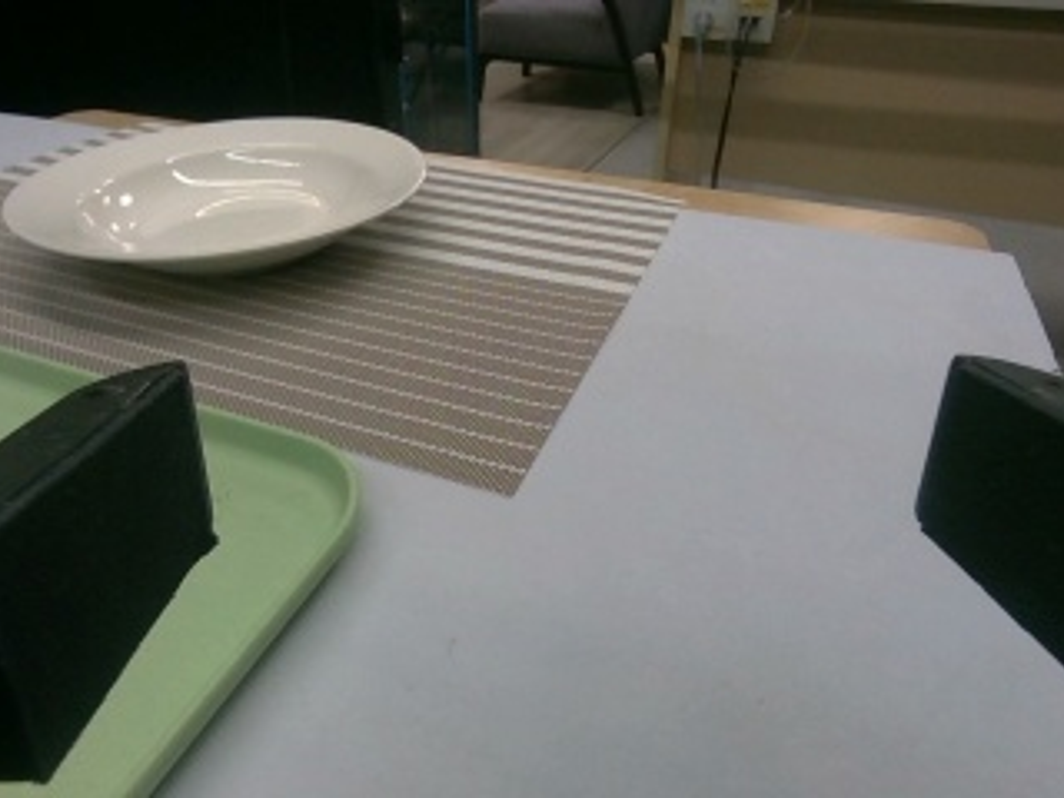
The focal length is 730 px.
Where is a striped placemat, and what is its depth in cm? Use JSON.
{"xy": [407, 347], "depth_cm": 31.4}
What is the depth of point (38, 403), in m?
0.27
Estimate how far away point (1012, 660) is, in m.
0.19
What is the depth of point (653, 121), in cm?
316.1
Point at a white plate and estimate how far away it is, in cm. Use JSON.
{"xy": [214, 197], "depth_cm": 43.5}
